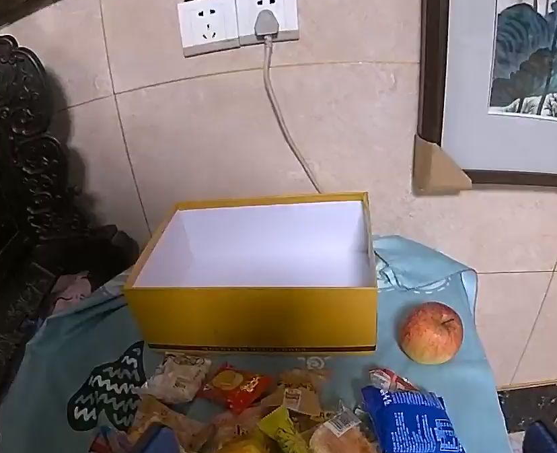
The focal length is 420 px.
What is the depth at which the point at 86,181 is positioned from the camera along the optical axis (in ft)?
2.316

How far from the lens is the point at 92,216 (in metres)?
0.744

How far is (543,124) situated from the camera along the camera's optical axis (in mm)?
541

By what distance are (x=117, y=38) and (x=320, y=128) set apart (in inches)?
14.10

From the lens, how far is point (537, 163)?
22.68 inches

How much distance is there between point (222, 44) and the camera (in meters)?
0.568

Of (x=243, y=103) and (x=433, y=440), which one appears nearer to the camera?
(x=433, y=440)

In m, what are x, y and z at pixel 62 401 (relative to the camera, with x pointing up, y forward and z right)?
(-0.230, 0.505, -0.326)

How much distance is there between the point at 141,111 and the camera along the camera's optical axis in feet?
2.080

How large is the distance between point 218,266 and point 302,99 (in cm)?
31.3

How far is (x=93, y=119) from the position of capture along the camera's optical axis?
25.31 inches

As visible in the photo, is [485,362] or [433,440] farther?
[485,362]

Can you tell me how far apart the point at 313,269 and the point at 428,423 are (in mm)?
349

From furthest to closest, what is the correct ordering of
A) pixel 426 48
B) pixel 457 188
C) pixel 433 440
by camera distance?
pixel 457 188
pixel 426 48
pixel 433 440

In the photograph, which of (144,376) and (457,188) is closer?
(144,376)

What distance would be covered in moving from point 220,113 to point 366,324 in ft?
1.263

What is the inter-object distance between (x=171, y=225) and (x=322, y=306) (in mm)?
314

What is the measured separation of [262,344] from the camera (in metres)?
0.525

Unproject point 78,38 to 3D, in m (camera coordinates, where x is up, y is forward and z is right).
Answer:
(0.316, 0.568, -0.332)

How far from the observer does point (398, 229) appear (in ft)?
2.332

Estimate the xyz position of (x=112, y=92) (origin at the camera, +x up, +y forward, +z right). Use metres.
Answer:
(0.226, 0.618, -0.276)

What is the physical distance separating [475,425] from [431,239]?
1.259 ft

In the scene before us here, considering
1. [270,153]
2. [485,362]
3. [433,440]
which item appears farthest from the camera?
[270,153]
